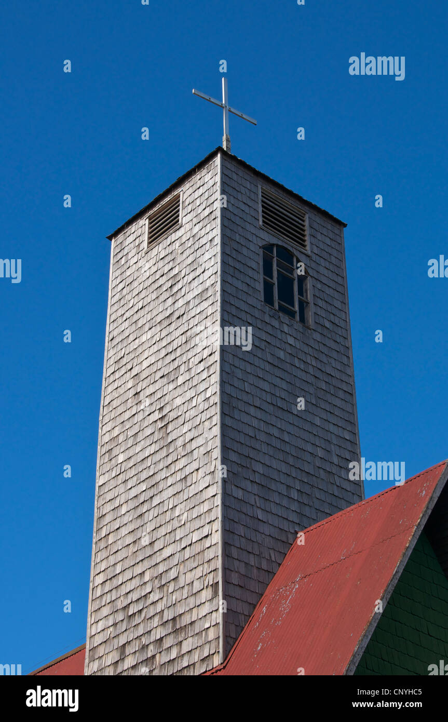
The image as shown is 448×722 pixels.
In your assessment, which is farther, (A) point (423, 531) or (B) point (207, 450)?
(B) point (207, 450)

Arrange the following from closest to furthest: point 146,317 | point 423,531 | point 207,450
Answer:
point 423,531, point 207,450, point 146,317

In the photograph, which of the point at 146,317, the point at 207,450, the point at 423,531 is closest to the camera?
the point at 423,531

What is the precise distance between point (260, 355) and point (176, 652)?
6347mm

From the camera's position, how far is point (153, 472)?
65.2ft

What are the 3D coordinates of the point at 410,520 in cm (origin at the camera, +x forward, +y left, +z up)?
(1427, -280, -239)

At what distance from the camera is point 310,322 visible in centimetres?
2197

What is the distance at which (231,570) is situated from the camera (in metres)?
17.2

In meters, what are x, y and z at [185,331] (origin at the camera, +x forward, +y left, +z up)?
(20.62, 0.84, 0.65)

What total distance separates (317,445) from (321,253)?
541 centimetres

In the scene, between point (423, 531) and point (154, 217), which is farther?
point (154, 217)

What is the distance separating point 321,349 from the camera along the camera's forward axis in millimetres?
21844

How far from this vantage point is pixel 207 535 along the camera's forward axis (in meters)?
17.7

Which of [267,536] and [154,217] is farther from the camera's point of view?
[154,217]

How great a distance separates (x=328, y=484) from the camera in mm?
20172

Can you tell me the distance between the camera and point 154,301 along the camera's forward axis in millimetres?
22078

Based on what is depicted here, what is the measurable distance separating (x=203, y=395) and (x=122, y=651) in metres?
5.29

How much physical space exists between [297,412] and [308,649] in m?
6.95

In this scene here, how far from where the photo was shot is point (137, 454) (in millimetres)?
20594

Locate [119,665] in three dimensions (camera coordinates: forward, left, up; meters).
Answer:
(18.69, 2.06, -5.96)

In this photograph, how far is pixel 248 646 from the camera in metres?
16.0

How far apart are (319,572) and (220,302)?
6.26 metres

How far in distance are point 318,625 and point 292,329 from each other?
27.3ft
